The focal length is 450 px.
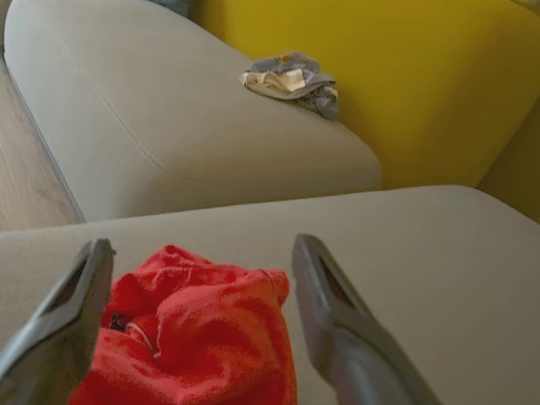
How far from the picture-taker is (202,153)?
2.267 ft

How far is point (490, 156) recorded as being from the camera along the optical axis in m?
1.028

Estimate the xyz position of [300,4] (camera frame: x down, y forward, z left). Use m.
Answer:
(-0.494, 1.124, -0.076)

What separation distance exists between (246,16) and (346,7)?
0.328m

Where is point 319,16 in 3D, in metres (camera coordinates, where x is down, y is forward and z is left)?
(-0.445, 1.084, -0.118)

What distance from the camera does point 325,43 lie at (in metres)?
1.070

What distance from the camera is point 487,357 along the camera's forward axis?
49.6 cm

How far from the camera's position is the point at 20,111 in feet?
4.070

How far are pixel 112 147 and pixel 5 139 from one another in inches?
23.54

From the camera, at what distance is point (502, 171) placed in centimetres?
113.9

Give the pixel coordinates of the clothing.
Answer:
[181,378]

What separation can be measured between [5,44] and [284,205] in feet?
3.706

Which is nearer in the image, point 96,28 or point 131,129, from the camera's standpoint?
point 131,129

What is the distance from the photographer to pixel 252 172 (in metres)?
0.723

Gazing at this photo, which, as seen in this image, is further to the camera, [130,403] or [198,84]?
[198,84]

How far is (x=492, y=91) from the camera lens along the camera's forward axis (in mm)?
922

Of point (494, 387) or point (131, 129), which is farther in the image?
point (131, 129)

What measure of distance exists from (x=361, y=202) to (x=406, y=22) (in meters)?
0.456

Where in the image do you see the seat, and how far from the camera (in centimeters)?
(525, 324), 56.5 centimeters
